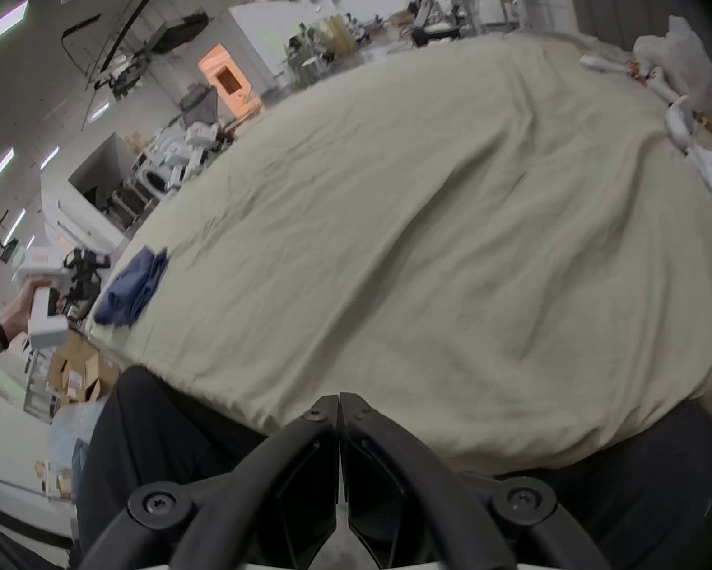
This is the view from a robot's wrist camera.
Give the depth of the spot at pixel (402,335) relative to the camera. Report lengths in cm.
15.3
Give the 3D distance separating the spot at pixel (533,379) and the spot at pixel (524,375). Report lengths in cm.
0.6
Estimate the camera's range to the spot at pixel (524,375). Report lengths in cm.
10.9
